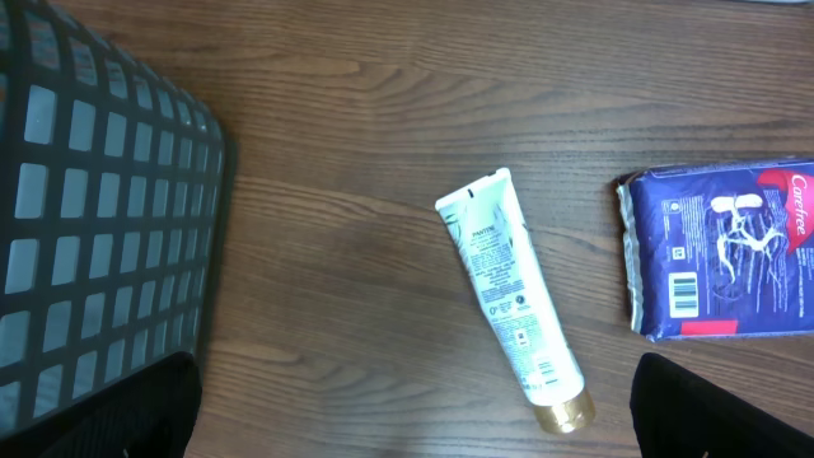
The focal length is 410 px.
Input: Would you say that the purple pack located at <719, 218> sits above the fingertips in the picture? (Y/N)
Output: Y
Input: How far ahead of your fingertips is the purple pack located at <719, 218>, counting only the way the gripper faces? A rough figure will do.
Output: 19 centimeters
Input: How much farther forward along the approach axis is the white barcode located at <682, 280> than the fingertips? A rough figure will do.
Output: 18 centimeters
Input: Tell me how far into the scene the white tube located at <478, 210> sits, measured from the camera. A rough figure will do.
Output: 35 centimeters
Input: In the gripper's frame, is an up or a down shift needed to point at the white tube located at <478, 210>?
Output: down
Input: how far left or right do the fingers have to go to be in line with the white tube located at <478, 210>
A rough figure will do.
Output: right 6 centimeters
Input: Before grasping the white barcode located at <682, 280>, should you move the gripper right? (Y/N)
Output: Y
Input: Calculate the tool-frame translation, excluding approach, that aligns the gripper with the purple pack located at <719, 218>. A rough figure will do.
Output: right 22 centimeters, then down 5 centimeters
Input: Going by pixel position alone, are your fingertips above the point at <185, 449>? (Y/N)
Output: Y
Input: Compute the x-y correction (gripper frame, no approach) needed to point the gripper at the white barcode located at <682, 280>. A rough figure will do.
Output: right 20 centimeters, then down 9 centimeters
